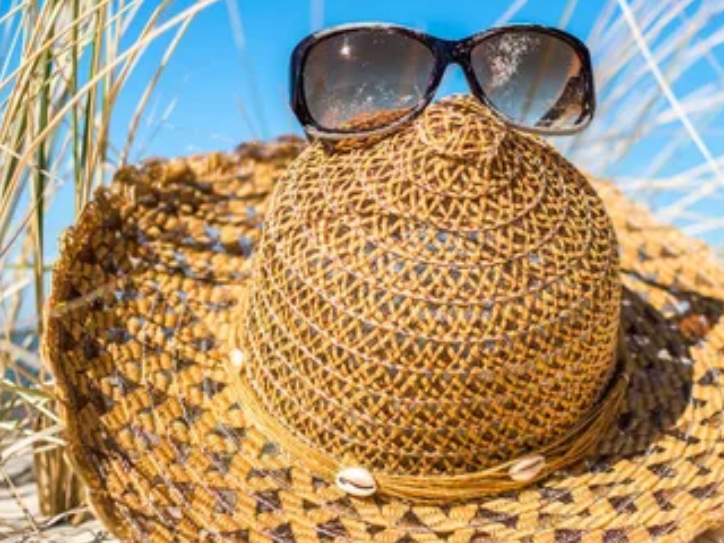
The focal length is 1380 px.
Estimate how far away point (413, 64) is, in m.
0.610
